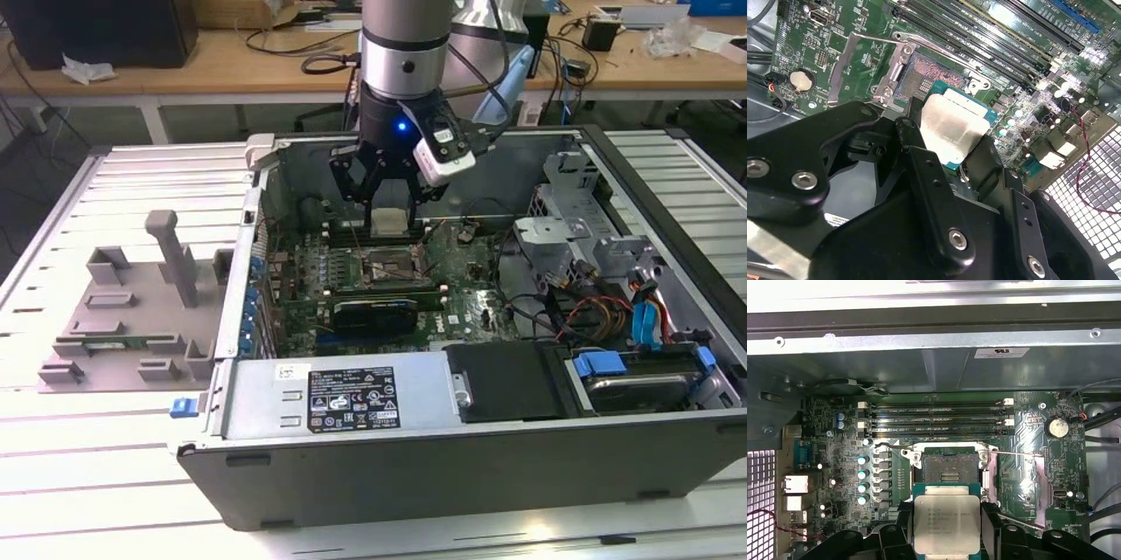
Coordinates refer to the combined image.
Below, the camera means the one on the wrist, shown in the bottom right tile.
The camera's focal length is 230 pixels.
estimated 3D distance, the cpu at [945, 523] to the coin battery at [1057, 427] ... 16cm
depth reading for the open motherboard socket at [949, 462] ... 24cm
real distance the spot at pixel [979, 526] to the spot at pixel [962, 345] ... 11cm
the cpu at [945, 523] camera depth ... 15cm
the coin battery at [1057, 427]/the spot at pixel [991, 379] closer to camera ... The spot at pixel [991, 379]
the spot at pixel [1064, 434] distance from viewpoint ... 24cm
